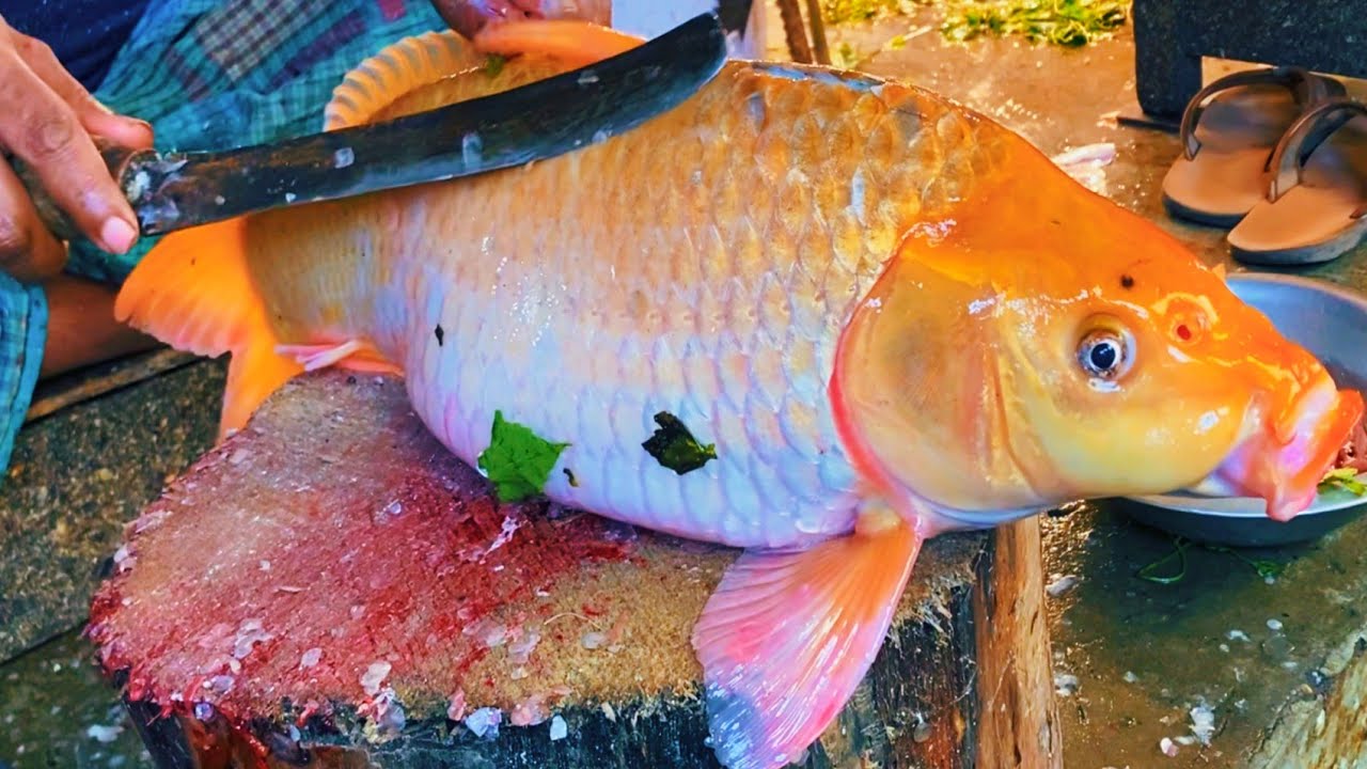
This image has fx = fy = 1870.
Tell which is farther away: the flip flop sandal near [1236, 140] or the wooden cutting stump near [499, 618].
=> The flip flop sandal.
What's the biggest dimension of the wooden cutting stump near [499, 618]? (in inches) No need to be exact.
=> 15 in.
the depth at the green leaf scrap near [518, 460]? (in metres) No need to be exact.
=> 0.75 m.
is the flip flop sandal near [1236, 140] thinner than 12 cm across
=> Yes.
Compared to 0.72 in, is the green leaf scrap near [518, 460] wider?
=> Yes.
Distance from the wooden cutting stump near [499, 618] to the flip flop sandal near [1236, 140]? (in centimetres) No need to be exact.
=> 117 cm.
